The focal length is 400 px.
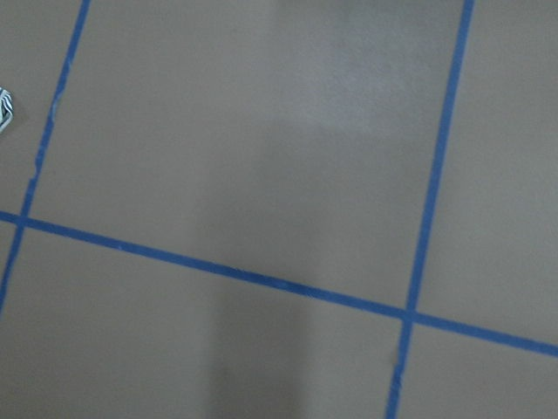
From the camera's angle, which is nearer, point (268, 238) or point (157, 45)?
point (268, 238)

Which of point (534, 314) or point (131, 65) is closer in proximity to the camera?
point (534, 314)

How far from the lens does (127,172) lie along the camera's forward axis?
415mm

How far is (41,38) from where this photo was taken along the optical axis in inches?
17.44

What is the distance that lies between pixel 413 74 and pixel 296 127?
12.7 centimetres

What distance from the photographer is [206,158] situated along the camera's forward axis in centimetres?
40.9

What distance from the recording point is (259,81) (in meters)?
0.413

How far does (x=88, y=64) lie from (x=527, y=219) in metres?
0.470

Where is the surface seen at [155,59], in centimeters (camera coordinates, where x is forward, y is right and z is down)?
(42.6, -13.2, -15.7)

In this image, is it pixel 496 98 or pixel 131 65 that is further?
pixel 131 65

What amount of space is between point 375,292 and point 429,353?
2.83 inches

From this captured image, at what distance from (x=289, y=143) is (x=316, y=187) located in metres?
0.051

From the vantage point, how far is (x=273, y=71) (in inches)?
16.25

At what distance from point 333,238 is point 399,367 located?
13.2 centimetres

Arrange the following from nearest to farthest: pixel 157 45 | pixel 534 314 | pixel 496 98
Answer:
pixel 534 314
pixel 496 98
pixel 157 45

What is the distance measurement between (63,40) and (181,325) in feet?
1.091

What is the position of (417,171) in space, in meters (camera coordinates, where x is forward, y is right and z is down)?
(0.388, 0.132, -0.035)

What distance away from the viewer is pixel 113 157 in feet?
1.372

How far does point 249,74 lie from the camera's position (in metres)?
0.415

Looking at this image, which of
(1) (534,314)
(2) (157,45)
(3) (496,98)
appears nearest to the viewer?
(1) (534,314)

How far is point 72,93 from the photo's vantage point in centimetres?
43.1

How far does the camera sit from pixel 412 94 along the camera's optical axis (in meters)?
0.397

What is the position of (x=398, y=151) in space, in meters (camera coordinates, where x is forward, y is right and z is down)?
(0.392, 0.115, -0.055)
